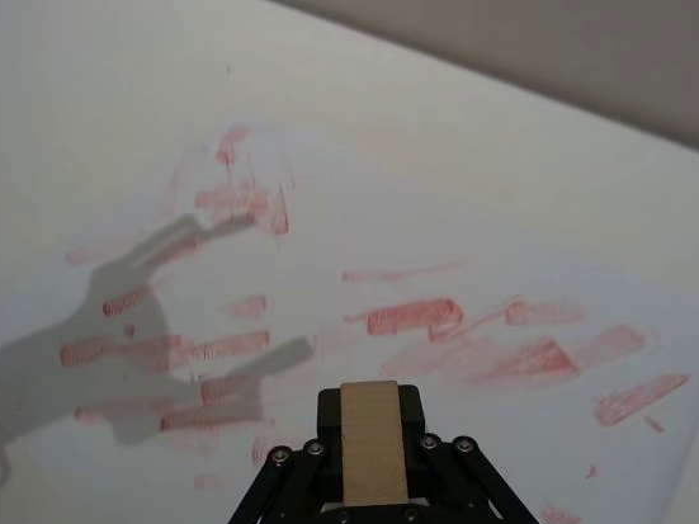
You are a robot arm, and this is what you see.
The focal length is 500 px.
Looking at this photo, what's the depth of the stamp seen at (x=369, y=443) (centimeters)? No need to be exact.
14 cm.

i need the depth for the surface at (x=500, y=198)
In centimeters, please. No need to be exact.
25 cm.

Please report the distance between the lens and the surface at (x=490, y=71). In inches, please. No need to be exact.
13 in.

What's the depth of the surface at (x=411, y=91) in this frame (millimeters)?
303 mm.

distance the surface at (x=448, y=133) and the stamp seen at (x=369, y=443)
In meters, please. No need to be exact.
0.19 m.

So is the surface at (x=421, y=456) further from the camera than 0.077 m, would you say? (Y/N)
Y.

